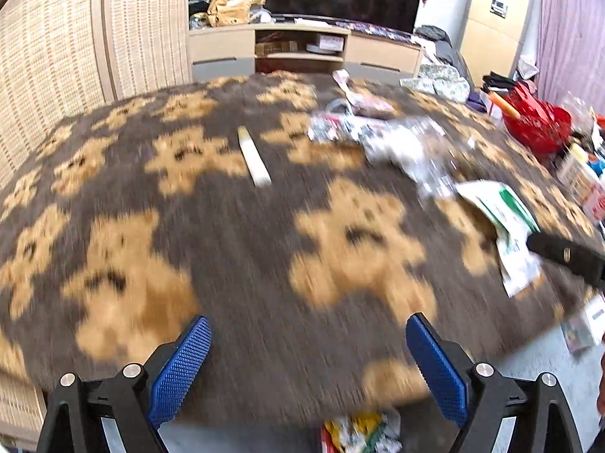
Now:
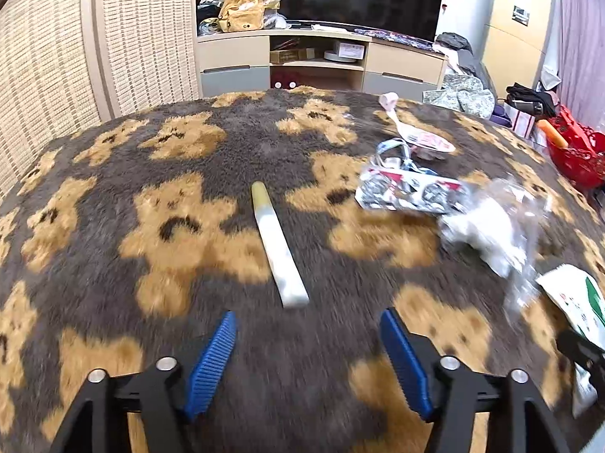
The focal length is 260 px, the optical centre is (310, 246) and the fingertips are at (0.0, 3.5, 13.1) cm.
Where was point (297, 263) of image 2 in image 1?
[266, 166]
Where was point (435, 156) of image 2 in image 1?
[375, 114]
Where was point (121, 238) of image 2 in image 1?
[144, 163]
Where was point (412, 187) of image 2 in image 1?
[348, 128]
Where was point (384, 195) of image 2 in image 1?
[328, 132]
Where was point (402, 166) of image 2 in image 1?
[344, 116]
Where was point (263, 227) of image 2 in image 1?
[245, 150]
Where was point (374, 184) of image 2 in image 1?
[321, 125]
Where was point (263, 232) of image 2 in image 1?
[244, 152]
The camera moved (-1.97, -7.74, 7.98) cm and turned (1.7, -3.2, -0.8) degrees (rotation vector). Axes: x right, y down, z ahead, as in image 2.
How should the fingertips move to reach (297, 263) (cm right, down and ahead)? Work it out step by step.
Match in image 1: (266, 166)
Lens distortion: small
Corrected for the turn = (266, 166) rotated by (-1.7, 3.2, 0.8) degrees = (282, 174)
Parallax in y = 174 − 263 = -89 px
Pixels from centre = 174 − 246 = -72 px
Depth = (focal length × move down − pixels from centre × move ahead) / parallax = (260 × (-7.74) − (-72) × 7.98) / (-89) = (-2012.4 − (-574.56)) / (-89) = -1437.84 / (-89) = 16.2 cm
Right of the camera = (x − centre x) × depth / focal length = (297 − 310) × 16.2 / 260 = -0.8 cm
Down from the camera = (y − centre y) × depth / focal length = (263 − 246) × 16.2 / 260 = 1.1 cm
Offset = (right, down, depth) − fingertips = (-0.8, 1.1, 16.2) − (0.0, 3.5, 13.1) = (-0.8, -2.4, 3.1) cm
Between the fingers? no
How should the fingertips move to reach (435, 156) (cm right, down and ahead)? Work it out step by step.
Match in image 1: (375, 114)
Lens distortion: too large to triangulate
Depth ≈ 24.1 cm
Right of the camera ≈ 13.3 cm
Down from the camera ≈ -9.5 cm
Offset = (right, down, depth) − fingertips = (13.3, -9.5, 24.1) − (0.0, 3.5, 13.1) = (13.3, -13.0, 11.0) cm
Between the fingers? no
